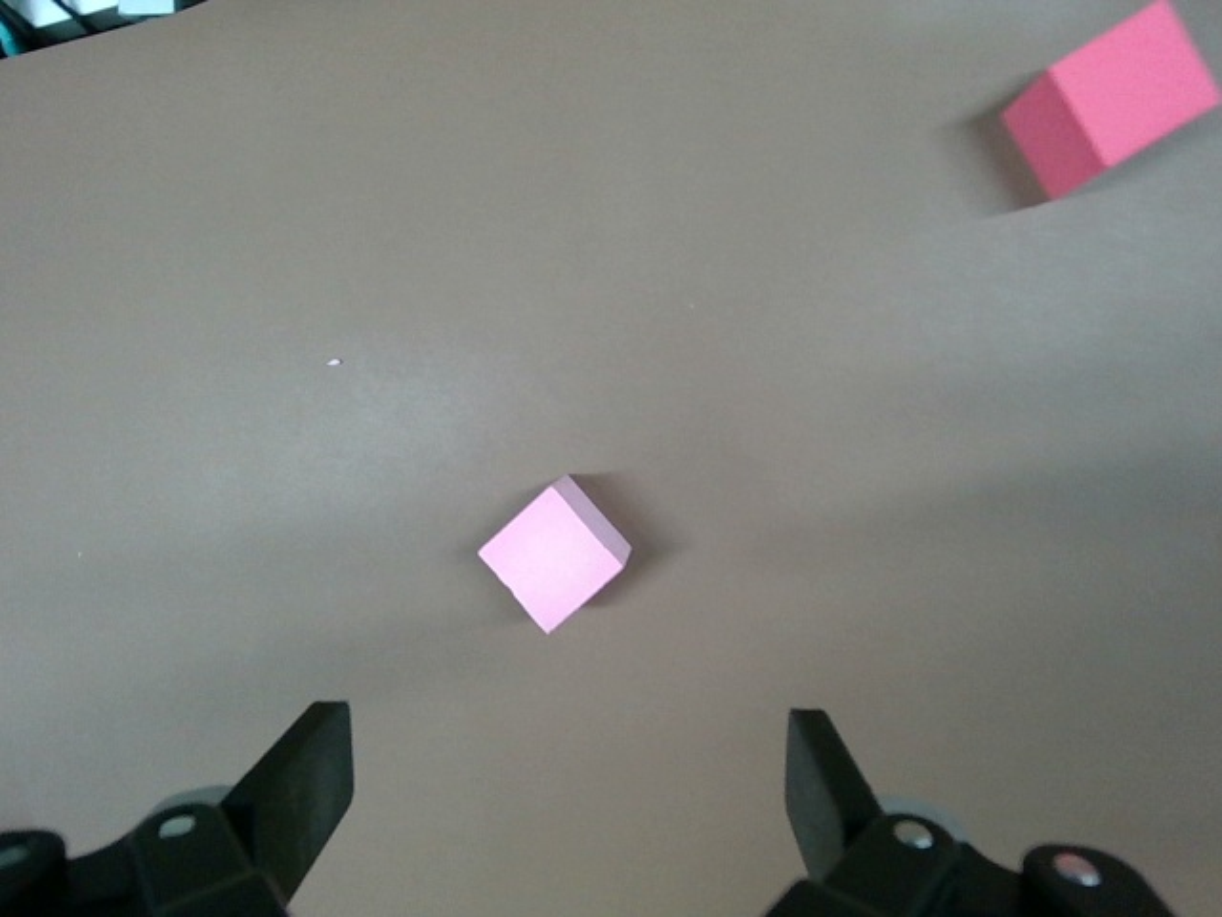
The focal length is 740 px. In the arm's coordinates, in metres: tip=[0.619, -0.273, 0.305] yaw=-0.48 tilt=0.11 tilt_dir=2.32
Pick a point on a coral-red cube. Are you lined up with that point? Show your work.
Coral-red cube: at (1117, 100)
Going straight down, the gripper lands at: (652, 539)
Gap right in the picture ~ 0.242 m
Gap up in the picture ~ 0.232 m
Picture right, in the arm's axes = (cos(yaw), sin(yaw)) = (cos(-0.48), sin(-0.48)) = (0.887, -0.462)
Picture up, in the arm's axes = (-sin(yaw), cos(yaw)) = (0.462, 0.887)
Move = gap right * picture right + gap up * picture up = 0.242 * (0.887, -0.462) + 0.232 * (0.462, 0.887) = (0.322, 0.094) m
Target = tip + move = (0.619, -0.273) + (0.322, 0.094) = (0.941, -0.179) m
Distance to move = sqrt(0.322**2 + 0.094**2) = 0.335 m
Lined up (within 0.02 m)? 0.335 >= 0.02, so no
